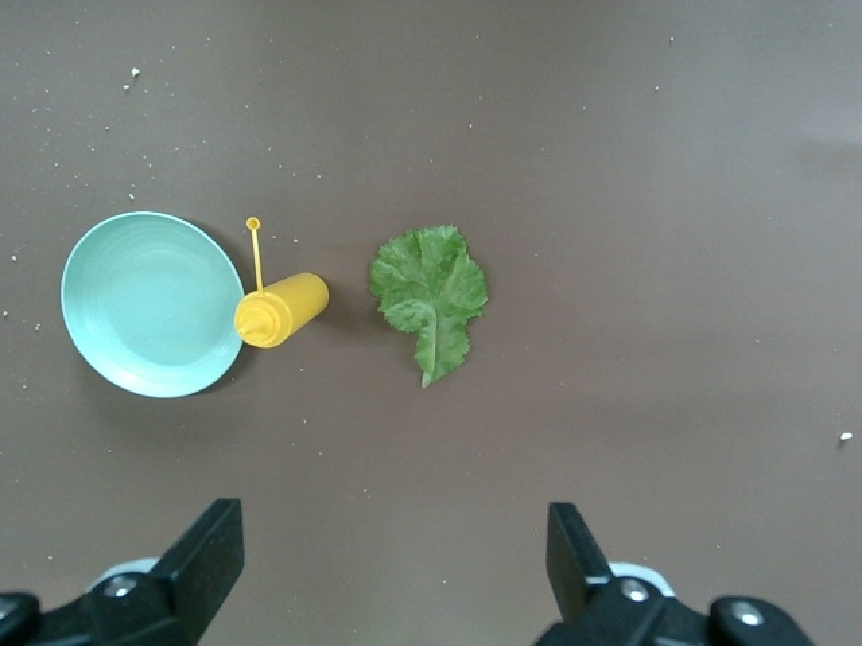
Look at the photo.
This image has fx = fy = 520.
- Wiping the photo from its right edge toward its left edge, which gets reached sooner, the yellow squeeze bottle @ [271, 312] or the leaf @ [426, 281]?
- The leaf
- If the camera pans steadily, which direction, right or left, keeps the yellow squeeze bottle @ [271, 312] in view the longest?
- Left
